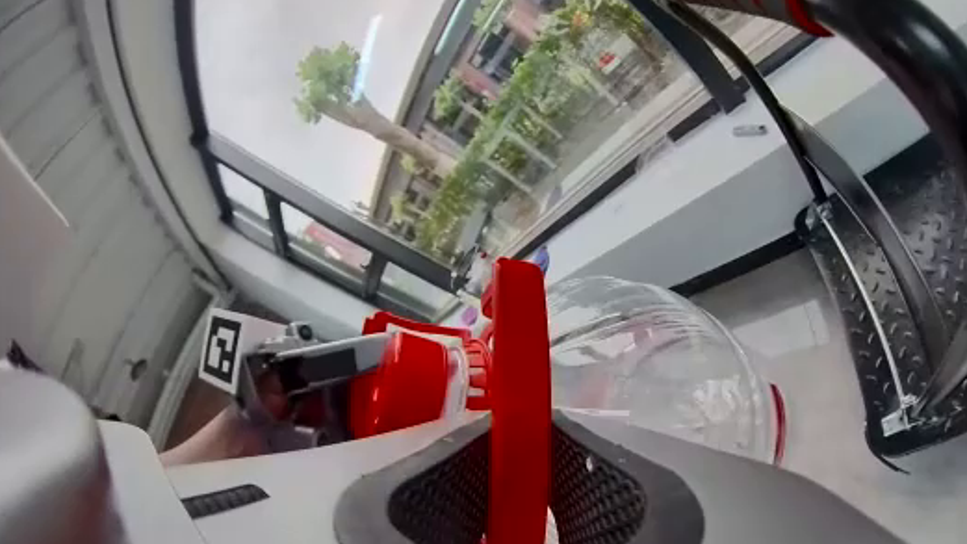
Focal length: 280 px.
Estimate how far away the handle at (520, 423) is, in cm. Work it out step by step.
Physical size ~ 2.1 cm
Edges: (491, 423), (551, 424)
Size in pixels = sqrt((551 - 491)**2 + (424 - 423)**2) = 60 px
Depth = focal length * physical size / size in pixels = 280 * 2.1 / 60 = 9.8 cm
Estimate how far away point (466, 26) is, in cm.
71.9
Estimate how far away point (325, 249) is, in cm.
202.5
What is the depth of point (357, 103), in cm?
100.8
